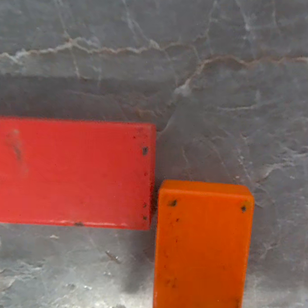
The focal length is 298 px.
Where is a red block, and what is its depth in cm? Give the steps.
Position in the image: (47, 172)
Edges: (44, 224), (49, 119)
Apparent span = √((49 - 44)² + (224 - 119)²) = 105 px
Physical span ≈ 2.9 cm
Distance = focal length · physical span / apparent span = 298 · 2.9 / 105 = 8.2 cm
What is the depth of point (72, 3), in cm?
9.2
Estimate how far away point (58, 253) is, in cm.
11.0
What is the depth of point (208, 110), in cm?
9.8
